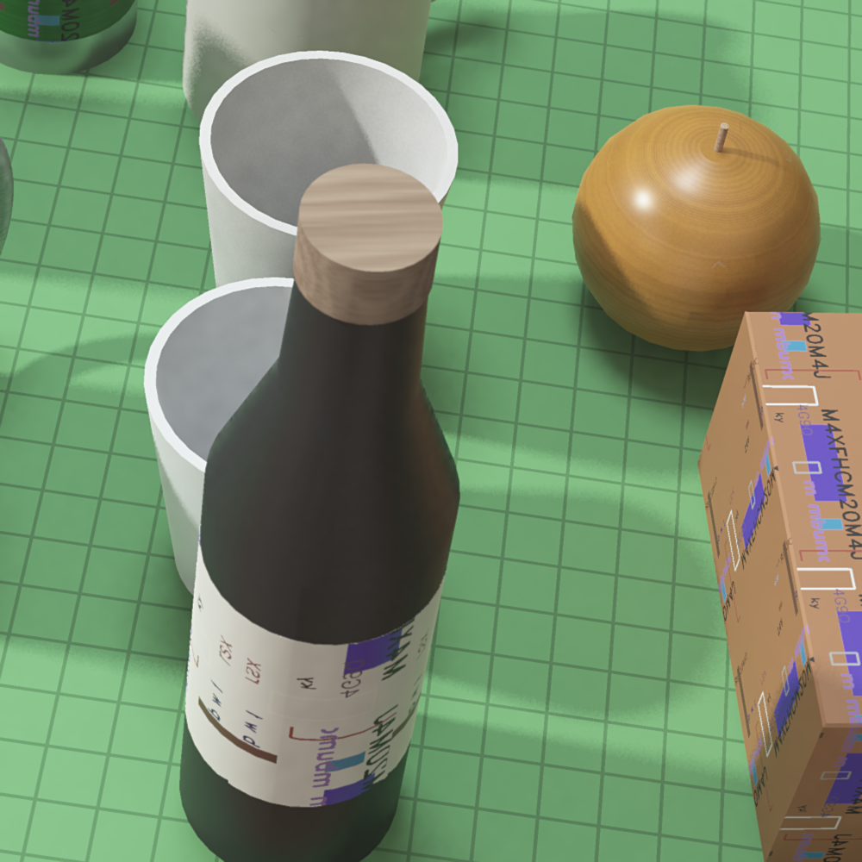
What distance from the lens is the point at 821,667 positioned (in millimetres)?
714

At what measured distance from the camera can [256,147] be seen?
32.35 inches

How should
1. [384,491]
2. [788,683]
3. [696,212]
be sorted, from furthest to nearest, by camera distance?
[696,212] > [788,683] > [384,491]

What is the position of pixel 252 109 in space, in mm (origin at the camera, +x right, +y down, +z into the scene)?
(-52, -94, 810)

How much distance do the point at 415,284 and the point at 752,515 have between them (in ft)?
0.741

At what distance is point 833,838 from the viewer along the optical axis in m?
0.750

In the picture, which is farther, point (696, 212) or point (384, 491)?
point (696, 212)

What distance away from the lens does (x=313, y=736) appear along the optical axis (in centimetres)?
68.2

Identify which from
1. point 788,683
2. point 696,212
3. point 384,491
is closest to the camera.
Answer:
point 384,491

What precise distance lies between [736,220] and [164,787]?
23.5cm

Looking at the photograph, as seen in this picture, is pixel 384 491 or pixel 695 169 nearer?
pixel 384 491

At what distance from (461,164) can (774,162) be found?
121 millimetres

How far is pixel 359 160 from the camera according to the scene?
83.2 cm

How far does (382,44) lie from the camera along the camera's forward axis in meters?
0.865

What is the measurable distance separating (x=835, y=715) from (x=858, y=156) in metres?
0.281

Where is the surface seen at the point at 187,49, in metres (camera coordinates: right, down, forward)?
(-0.078, -0.123, 0.896)

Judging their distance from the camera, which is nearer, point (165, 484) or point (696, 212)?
point (165, 484)

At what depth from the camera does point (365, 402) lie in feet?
1.975

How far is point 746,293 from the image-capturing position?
0.826m

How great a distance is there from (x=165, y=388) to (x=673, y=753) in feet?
0.572

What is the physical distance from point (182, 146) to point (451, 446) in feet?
0.470

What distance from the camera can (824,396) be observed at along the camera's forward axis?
30.28 inches

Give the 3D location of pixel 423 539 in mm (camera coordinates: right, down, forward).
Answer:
(-2, 25, 636)
